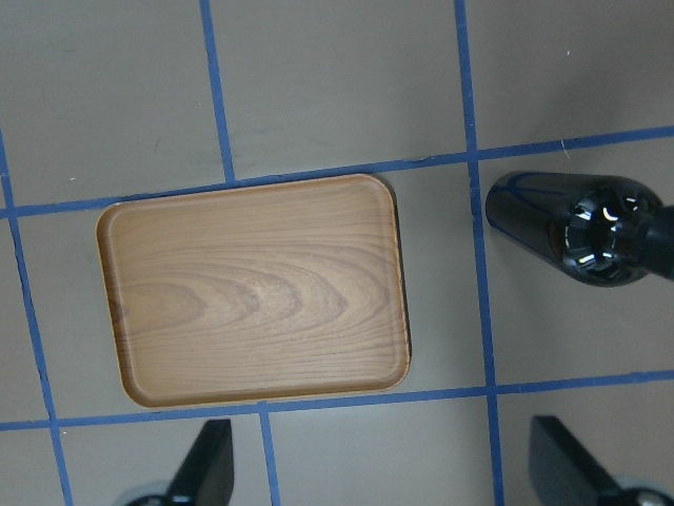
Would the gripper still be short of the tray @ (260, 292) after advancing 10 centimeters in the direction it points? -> Yes
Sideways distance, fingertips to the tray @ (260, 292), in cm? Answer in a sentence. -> Compared with the fingertips, the tray @ (260, 292) sits off to the side by 9.6 centimeters left.
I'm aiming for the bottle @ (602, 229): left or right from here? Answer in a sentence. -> To center on the bottle @ (602, 229), the arm must translate right.
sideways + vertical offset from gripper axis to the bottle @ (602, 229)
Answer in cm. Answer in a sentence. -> The sideways and vertical offset from the gripper's axis to the bottle @ (602, 229) is 14.8 centimeters right and 5.8 centimeters up.
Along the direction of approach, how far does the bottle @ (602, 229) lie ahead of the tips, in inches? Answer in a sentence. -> Along where the gripper points, the separation between its tips and the bottle @ (602, 229) is 5.6 inches.
